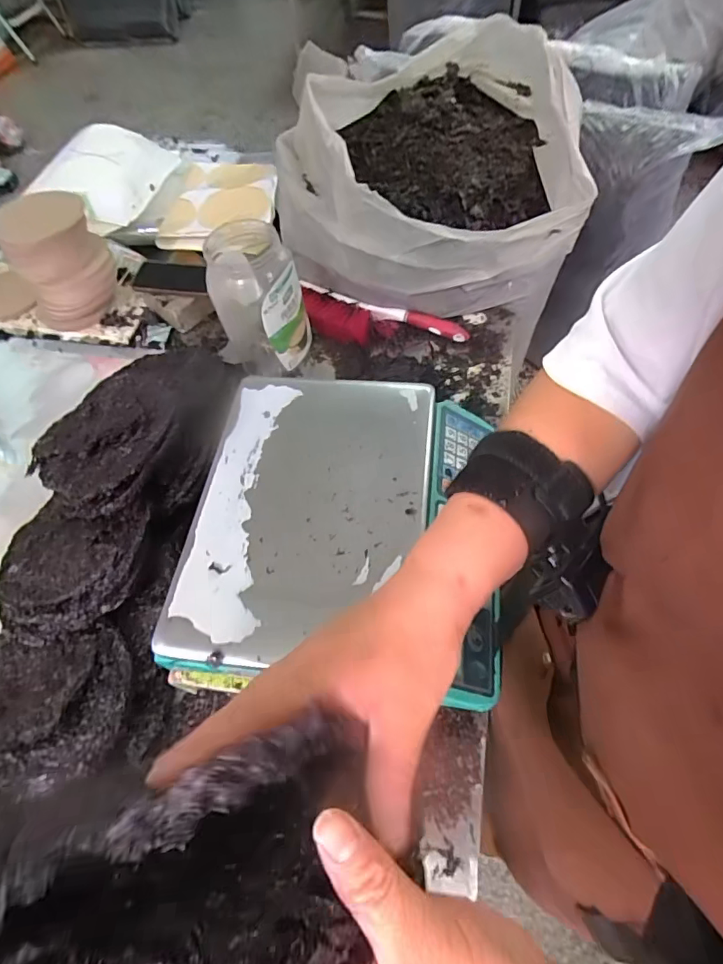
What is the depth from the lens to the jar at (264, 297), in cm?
81.6
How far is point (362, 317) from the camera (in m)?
0.845
